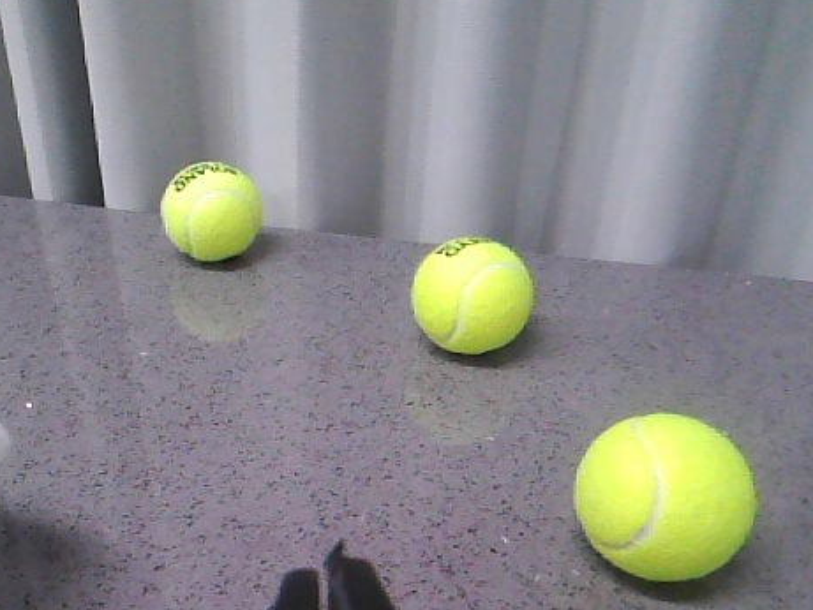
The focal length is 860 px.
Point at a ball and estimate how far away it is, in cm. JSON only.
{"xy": [665, 496], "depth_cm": 32.2}
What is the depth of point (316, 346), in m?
0.508
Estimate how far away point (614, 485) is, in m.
0.334
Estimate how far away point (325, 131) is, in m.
0.618
